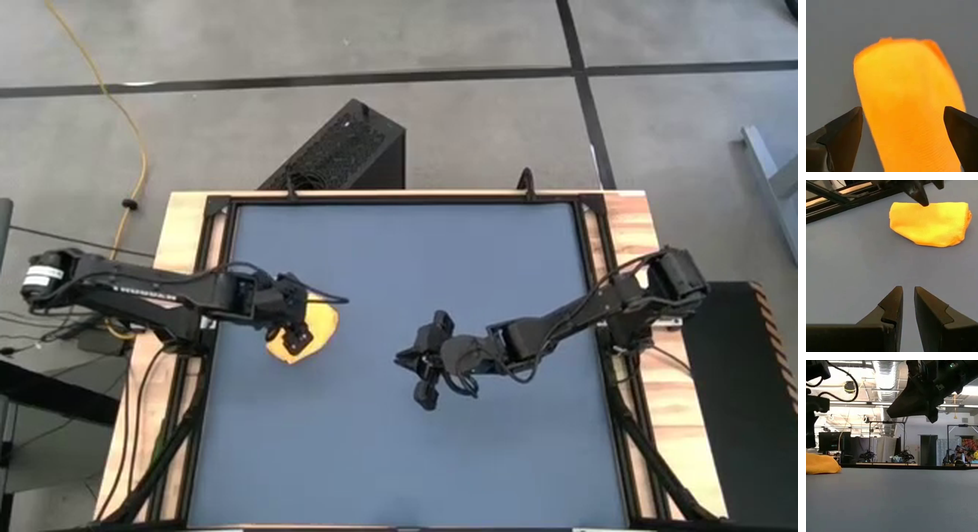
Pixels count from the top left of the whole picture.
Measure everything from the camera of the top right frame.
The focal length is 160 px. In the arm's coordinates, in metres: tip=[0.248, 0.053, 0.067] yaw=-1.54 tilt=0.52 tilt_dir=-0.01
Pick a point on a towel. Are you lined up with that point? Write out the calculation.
Towel: at (909, 100)
Going straight down, the gripper lands at: (899, 115)
Offset right in the picture ~ 0.009 m
Offset up in the picture ~ 0.012 m
Picture right, in the arm's axes = (cos(yaw), sin(yaw)) = (cos(-1.54), sin(-1.54)) = (0.031, -1.000)
Picture up, in the arm's axes = (-sin(yaw), cos(yaw)) = (1.000, 0.031)
Move = offset right * picture right + offset up * picture up = 0.009 * (0.031, -1.000) + 0.012 * (1.000, 0.031) = (0.012, -0.009) m
Goal = tip + move = (0.248, 0.053) + (0.012, -0.009) = (0.260, 0.044) m
Distance to move = sqrt(0.012**2 + (-0.009)**2) = 0.015 m
Lined up (within 0.02 m)? 0.015 < 0.02, so yes
